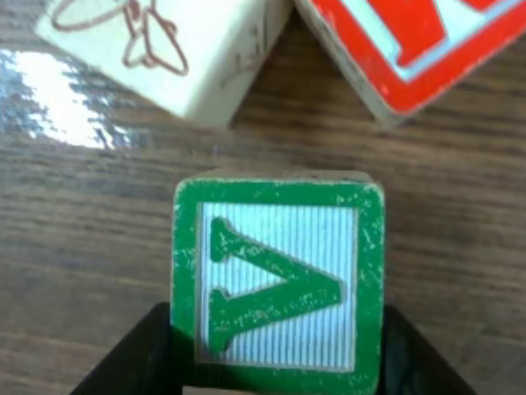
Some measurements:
Operator: To swap the places of the airplane block at column 170, row 4 and the green-edged block at column 276, row 294, which way in the image must the green-edged block at column 276, row 294 move, left or right?
Robot: left
Operator: In a mirror-image copy of this photo, is the airplane block at column 170, row 4 to the right or left of the green-edged block at column 276, row 294?
Robot: right
